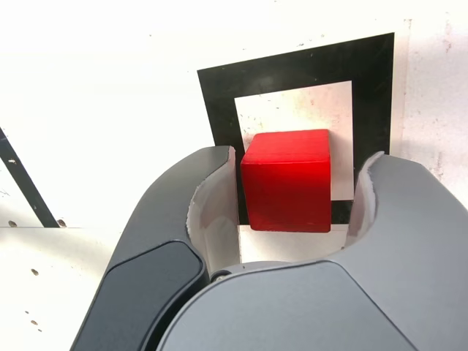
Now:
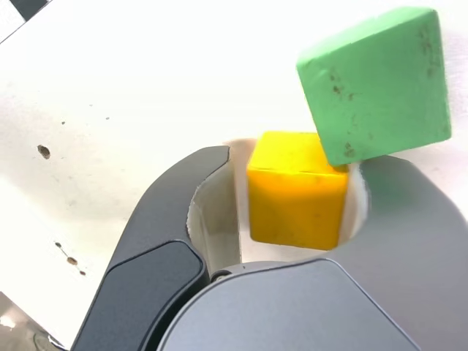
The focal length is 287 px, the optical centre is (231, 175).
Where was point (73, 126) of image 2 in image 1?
[58, 270]
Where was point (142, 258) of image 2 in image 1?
on the gripper
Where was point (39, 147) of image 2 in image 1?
[32, 269]
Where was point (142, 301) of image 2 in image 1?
on the gripper
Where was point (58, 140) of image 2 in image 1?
[46, 271]
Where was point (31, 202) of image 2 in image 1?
[15, 288]
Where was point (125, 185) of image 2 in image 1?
[83, 302]
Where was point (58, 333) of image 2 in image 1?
out of view
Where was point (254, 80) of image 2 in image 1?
hidden
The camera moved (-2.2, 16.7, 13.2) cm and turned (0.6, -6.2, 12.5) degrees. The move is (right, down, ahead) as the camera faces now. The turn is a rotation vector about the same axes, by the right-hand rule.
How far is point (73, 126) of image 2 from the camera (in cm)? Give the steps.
In image 1: (58, 270)
Lens distortion: small
With the camera's turn undone = (58, 270) rotated by (-0.6, 6.2, -12.5) degrees = (120, 299)
Parallax in y = 299 - 126 = 173 px
Pixels from centre = 299 - 175 = 124 px
Depth = (focal length * move down - pixels from centre * move ahead) / parallax = (287 * 16.7 - 124 * 13.2) / 173 = (4792.9 - 1636.8) / 173 = 3156.1 / 173 = 18.2 cm
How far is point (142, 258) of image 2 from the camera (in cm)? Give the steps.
In image 1: it moves with the camera, so can't triangulate
Depth by eye ~ 7.1 cm
